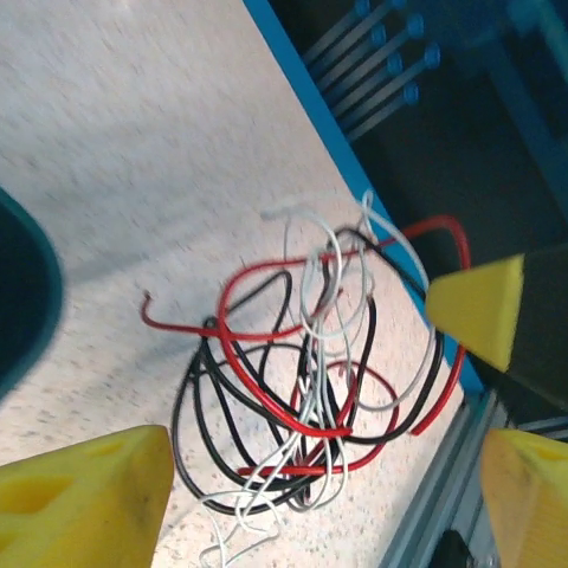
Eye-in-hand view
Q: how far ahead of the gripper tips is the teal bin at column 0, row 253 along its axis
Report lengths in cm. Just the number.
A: 11.3
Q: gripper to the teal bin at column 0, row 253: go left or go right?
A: left
